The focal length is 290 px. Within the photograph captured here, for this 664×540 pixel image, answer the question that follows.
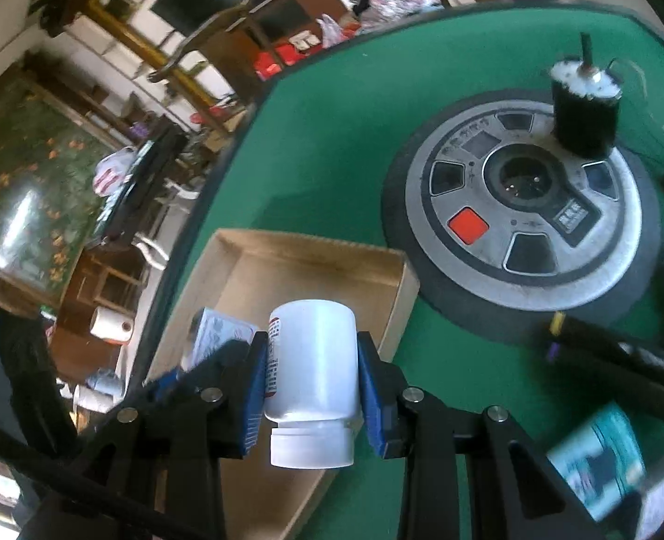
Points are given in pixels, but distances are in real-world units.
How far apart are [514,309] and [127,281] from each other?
9.431ft

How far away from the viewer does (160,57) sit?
169.5cm

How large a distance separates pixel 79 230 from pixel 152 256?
39.85 inches

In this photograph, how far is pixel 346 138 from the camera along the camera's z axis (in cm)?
27.7

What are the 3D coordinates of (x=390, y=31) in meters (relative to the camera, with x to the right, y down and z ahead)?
(0.111, -0.409, 0.363)

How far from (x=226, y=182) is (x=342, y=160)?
0.20 meters

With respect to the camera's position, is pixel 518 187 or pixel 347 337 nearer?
pixel 347 337

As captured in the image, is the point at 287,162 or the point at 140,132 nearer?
the point at 287,162

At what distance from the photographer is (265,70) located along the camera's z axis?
68.48 inches

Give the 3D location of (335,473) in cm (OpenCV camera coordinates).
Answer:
(0.4, 11.6, 13.4)

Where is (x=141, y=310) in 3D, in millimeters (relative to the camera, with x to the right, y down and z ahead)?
(-1647, 353, 2091)

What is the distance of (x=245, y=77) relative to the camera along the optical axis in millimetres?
722

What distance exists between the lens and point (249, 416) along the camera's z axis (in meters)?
0.07

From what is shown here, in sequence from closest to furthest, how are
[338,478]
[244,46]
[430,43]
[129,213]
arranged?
[338,478] → [430,43] → [129,213] → [244,46]

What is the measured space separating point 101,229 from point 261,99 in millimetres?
1310

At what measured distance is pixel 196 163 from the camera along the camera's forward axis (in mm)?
2371

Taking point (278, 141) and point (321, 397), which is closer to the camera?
point (321, 397)

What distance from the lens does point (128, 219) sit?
4.013 feet

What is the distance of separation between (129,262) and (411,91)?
280.3cm

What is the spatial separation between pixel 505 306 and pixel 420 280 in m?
0.06

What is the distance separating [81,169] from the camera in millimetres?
1916

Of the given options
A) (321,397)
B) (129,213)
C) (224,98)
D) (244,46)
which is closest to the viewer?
(321,397)

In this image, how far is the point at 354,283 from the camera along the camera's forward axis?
0.19m
